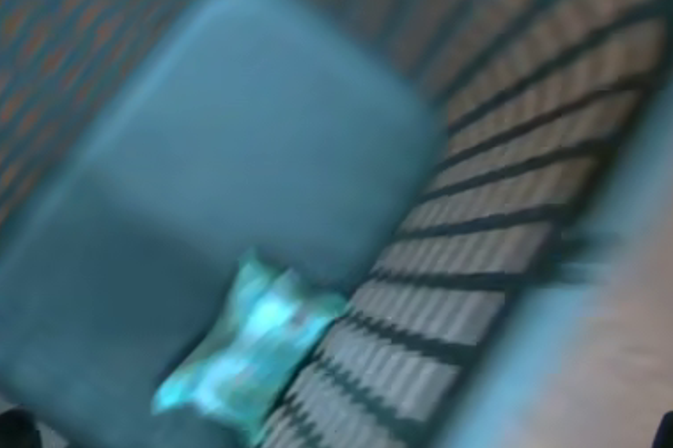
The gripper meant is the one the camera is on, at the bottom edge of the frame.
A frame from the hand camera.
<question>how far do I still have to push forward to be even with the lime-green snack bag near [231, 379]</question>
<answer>roughly 24.0 centimeters</answer>
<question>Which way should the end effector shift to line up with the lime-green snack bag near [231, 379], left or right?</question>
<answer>left</answer>
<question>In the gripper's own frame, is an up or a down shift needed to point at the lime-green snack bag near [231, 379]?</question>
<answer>down</answer>
